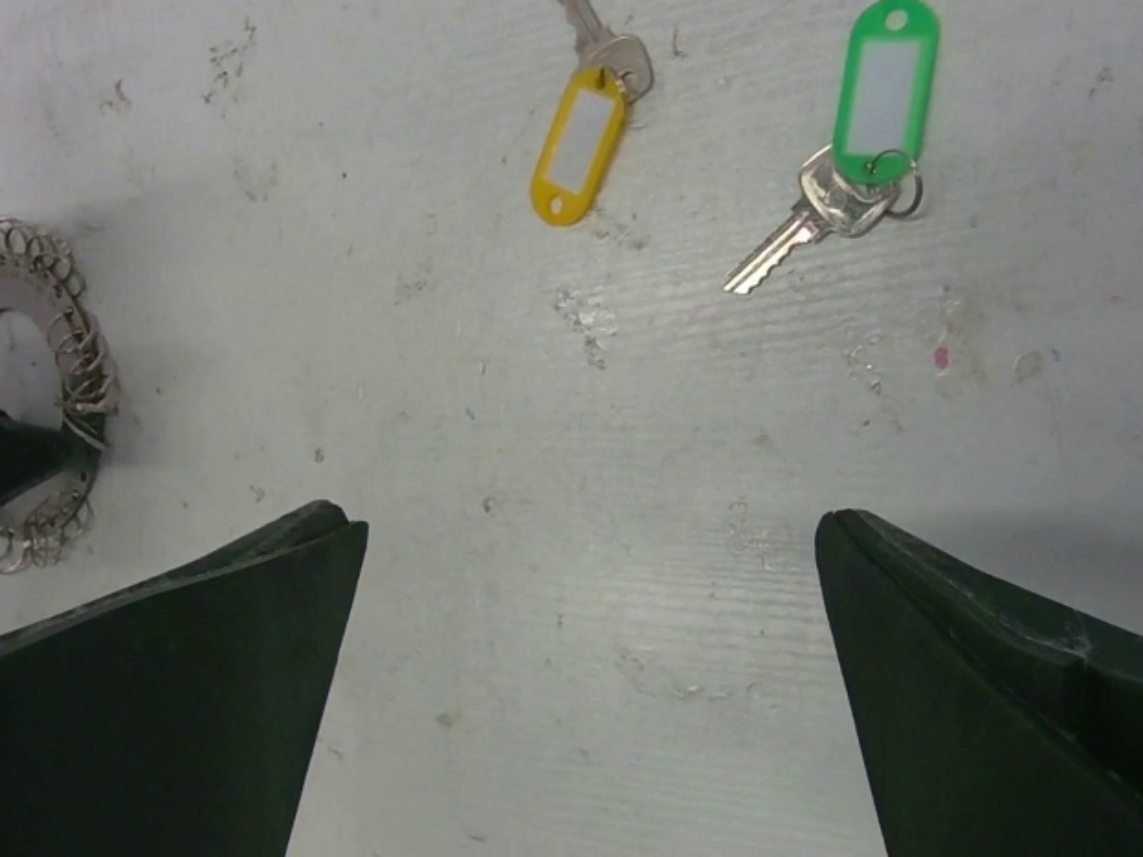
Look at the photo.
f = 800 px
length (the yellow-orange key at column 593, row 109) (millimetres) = 48
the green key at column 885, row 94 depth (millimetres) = 209
